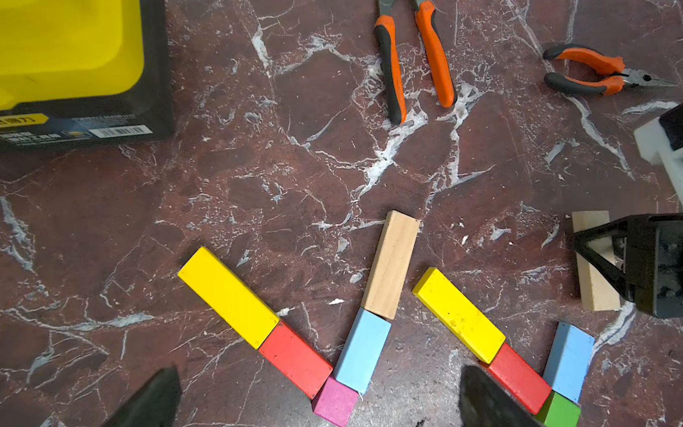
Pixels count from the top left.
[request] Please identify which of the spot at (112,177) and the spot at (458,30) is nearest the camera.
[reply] the spot at (112,177)
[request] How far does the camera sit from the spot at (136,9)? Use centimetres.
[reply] about 16.5 cm
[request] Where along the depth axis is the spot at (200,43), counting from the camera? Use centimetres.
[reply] about 31.4 cm
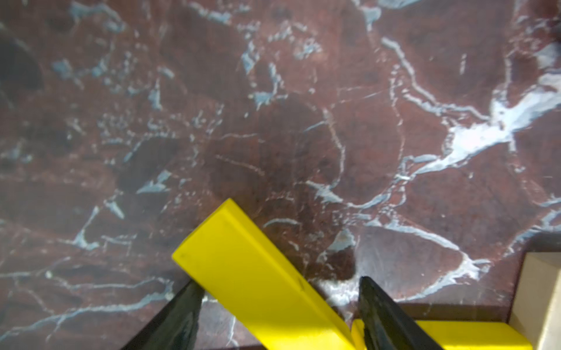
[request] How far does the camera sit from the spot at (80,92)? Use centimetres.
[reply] about 8.1 cm
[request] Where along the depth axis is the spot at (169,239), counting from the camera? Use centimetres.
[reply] about 9.3 cm
